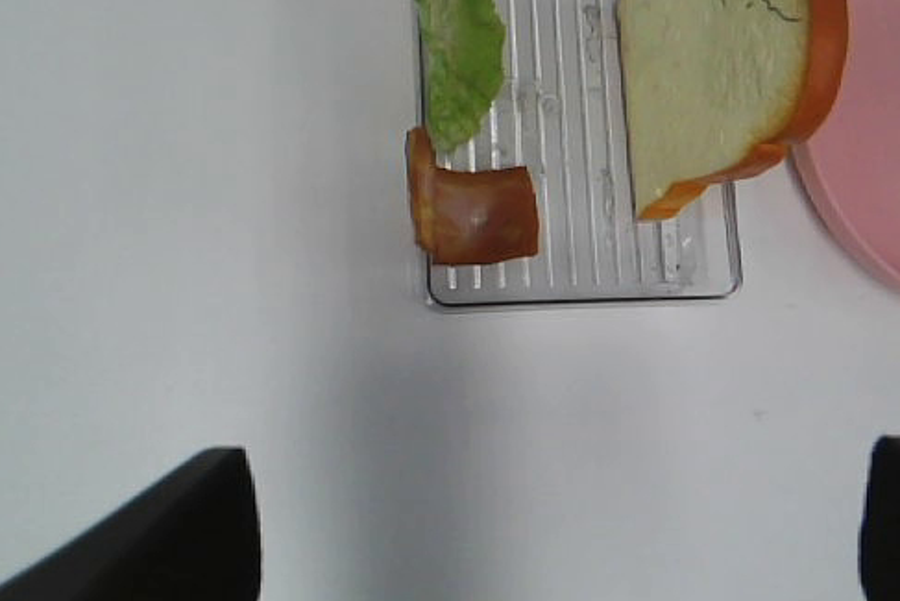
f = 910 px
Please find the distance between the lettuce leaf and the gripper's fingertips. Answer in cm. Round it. 31 cm.
